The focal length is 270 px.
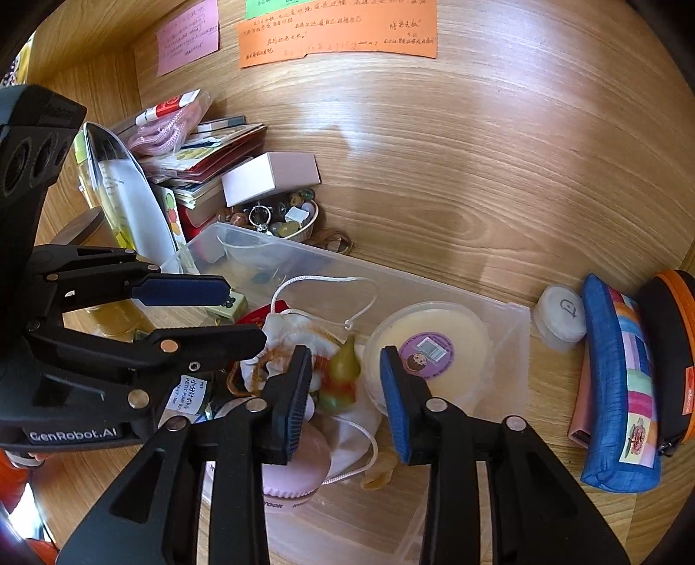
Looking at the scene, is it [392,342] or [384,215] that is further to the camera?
[384,215]

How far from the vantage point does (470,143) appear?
0.182 m

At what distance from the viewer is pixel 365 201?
10.44 inches

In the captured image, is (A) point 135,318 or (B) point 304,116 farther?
(B) point 304,116

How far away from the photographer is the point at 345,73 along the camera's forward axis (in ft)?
0.599

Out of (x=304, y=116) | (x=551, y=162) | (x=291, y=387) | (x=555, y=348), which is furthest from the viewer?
(x=304, y=116)

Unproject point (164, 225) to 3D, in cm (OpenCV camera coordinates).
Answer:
(-19.2, -6.8, 23.7)

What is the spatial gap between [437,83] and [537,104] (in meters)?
0.084

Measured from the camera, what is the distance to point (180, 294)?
0.122 m

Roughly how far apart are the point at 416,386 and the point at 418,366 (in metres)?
0.033

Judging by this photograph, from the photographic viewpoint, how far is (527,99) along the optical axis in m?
0.131

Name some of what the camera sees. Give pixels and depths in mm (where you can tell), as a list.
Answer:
- green-and-yellow gourd-shaped ornament (342,378)
- round pink silicone-edged case (300,469): 92 mm
- purple barcode sticker (434,343): 128 mm
- small white round-lidded jar (560,321): 187 mm

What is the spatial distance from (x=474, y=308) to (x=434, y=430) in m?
0.099

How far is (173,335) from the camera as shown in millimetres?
88

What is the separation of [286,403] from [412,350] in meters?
0.073

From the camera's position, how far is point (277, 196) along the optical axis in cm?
25.4

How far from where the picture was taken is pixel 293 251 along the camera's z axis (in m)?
0.190

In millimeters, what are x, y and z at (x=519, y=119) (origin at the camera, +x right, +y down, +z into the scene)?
(139, -134, 147)
